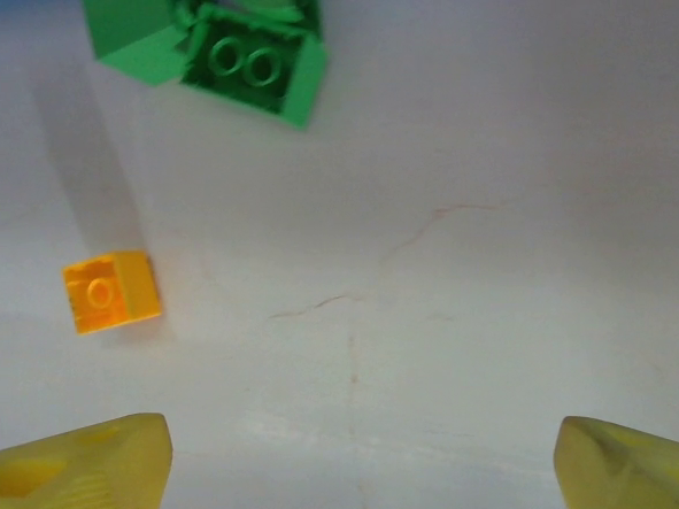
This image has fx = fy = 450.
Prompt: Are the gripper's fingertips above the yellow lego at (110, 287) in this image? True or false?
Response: false

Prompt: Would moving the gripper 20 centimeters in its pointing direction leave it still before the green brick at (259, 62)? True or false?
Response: false

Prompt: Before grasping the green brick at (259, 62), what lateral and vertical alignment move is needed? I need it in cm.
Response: left by 4, up by 7

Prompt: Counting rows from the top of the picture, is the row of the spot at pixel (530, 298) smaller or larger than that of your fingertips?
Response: smaller

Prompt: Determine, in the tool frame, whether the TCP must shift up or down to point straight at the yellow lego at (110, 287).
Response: down

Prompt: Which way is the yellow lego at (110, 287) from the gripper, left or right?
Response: left

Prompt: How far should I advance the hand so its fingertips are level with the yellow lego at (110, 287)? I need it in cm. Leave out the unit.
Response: 10

